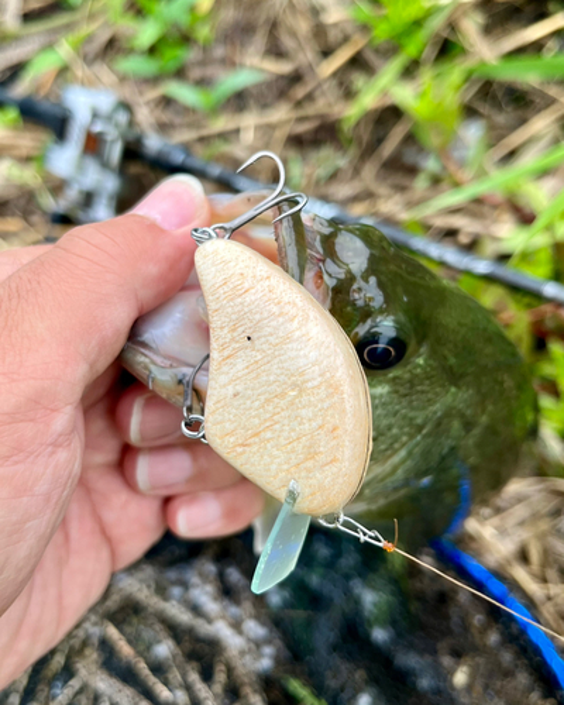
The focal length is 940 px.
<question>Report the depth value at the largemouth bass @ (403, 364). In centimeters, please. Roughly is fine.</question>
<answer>23 cm</answer>
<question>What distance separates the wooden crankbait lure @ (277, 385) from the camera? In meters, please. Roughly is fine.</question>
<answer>0.19 m</answer>
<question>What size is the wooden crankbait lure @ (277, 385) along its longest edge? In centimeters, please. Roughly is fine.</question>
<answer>8 cm</answer>
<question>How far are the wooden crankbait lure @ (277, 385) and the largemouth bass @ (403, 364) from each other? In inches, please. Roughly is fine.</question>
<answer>2 in</answer>
